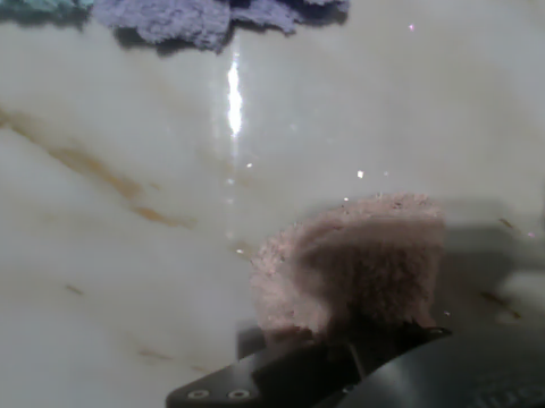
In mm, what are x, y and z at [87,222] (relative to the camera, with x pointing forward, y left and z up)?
(231, 81, -8)

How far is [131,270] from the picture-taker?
0.232 meters

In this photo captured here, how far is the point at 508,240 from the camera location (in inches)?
8.98

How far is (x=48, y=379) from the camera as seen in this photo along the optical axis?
0.235 meters

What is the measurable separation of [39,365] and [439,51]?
0.226 metres

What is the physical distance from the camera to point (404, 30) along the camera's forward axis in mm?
222

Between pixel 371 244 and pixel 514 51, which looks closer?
pixel 371 244

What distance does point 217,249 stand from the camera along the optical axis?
0.231 meters

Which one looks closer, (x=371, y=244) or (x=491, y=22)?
(x=371, y=244)

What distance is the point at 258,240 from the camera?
230 mm

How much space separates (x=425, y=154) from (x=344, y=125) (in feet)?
0.126

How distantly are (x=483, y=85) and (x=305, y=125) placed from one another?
3.14 inches

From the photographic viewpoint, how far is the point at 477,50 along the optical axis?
22.2cm

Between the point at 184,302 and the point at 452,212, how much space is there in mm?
127

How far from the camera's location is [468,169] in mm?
226

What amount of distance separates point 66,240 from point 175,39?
101 millimetres

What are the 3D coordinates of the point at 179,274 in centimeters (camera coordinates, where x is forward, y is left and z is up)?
(23.1, 4.1, -3.2)

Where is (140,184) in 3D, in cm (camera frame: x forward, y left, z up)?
(22.9, 5.8, 0.9)

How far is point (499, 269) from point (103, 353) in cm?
18.2

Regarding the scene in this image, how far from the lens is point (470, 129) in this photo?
0.225m
